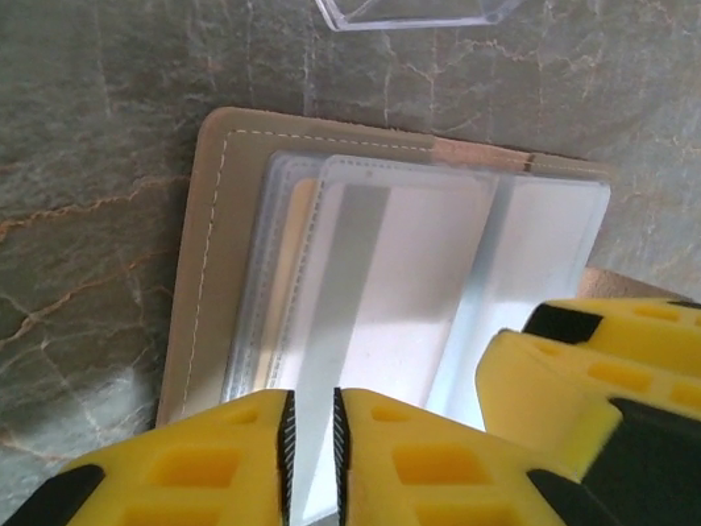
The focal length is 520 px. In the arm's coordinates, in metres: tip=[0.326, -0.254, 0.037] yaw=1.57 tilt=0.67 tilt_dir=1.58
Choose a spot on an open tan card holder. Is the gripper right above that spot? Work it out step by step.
Open tan card holder: pixel (206, 259)
Where the gripper would land: (264, 365)
Gap right in the image ≈ -0.008 m
Gap up in the image ≈ 0.026 m
Image right, in the arm's axes = (cos(yaw), sin(yaw)) = (cos(1.57), sin(1.57)) = (0.001, 1.000)
Image up, in the arm's axes = (-sin(yaw), cos(yaw)) = (-1.000, 0.001)
Move = gap right × image right + gap up × image up = -0.008 × (0.001, 1.000) + 0.026 × (-1.000, 0.001) = (-0.026, -0.008) m
Goal = tip + move = (0.326, -0.254) + (-0.026, -0.008) = (0.300, -0.262) m
Distance to move = √((-0.026)² + (-0.008)²) = 0.027 m
Lined up (within 0.02 m)? 0.027 ≥ 0.02, so no
